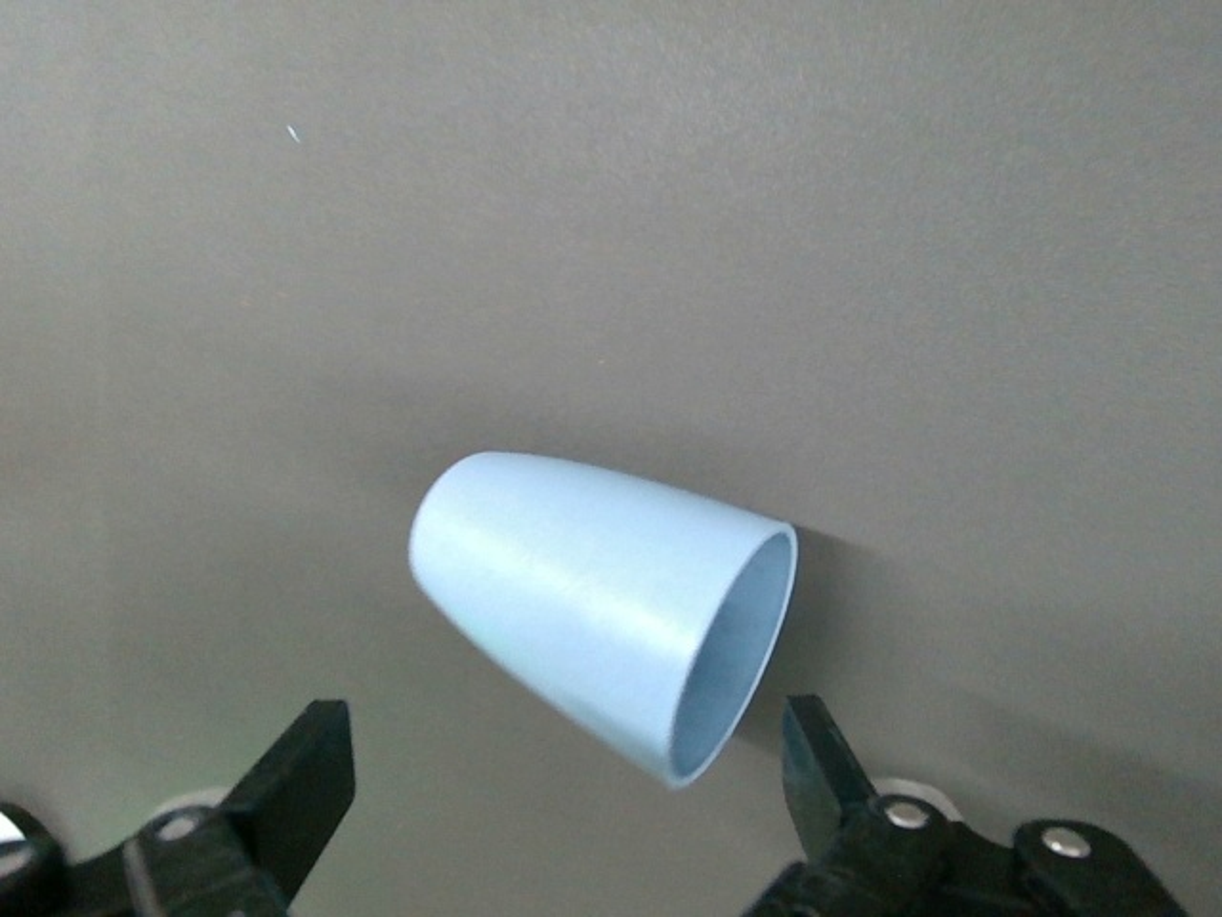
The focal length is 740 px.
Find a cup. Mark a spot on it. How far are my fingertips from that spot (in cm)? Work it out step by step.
Where the fingertips would meet: at (570, 746), depth ≈ 16.4 cm
Cup: at (631, 597), depth ≈ 18.3 cm
Forward = object depth − fingertip depth = 18.3 − 16.4 = 1.9 cm
Right of the fingertips ≈ 1.4 cm
Down from the fingertips ≈ -3.0 cm
Total distance = √(forward² + right² + down²) = √(1.9² + 1.4² + (-3.0)²) = 3.8 cm
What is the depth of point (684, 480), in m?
0.249
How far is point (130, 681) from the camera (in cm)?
42.1
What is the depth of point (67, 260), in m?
0.385
